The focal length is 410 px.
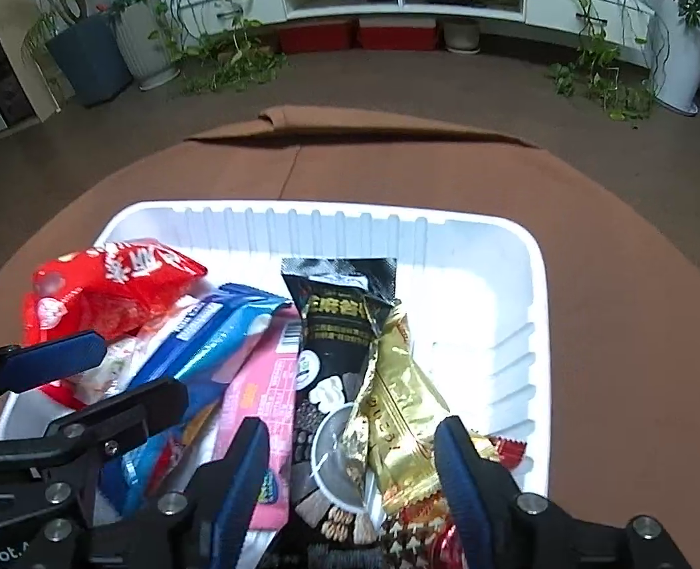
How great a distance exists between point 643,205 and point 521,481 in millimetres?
1217

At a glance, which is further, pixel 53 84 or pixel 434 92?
pixel 53 84

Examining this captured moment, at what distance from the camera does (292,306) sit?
19.9 centimetres

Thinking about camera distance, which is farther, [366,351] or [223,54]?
[223,54]

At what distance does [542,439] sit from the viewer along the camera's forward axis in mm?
140

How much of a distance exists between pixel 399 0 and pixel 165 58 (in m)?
1.210

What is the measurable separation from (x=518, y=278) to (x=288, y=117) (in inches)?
9.82

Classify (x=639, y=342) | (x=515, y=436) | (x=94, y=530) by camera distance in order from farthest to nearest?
(x=639, y=342), (x=515, y=436), (x=94, y=530)

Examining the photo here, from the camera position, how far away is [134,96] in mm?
1883

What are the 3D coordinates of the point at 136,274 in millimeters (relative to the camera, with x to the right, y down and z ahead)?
(-120, -8, 208)

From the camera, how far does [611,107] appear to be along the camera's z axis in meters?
1.329

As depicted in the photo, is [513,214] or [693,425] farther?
[513,214]

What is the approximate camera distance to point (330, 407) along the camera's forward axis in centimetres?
14.4

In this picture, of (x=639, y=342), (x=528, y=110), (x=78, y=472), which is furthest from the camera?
(x=528, y=110)

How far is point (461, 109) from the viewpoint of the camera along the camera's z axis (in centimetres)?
133.8

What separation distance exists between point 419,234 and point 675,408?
0.596 ft

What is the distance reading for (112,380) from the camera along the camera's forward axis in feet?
0.639

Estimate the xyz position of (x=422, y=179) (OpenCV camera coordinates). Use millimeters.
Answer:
(54, -80, 300)

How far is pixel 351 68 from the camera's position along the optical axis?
1.649m

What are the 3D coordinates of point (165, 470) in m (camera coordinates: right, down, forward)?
(-0.085, 0.083, 0.158)

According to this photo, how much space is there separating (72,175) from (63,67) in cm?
92.1

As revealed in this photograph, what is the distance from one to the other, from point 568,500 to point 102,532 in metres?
0.182

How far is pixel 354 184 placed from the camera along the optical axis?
30.4 centimetres
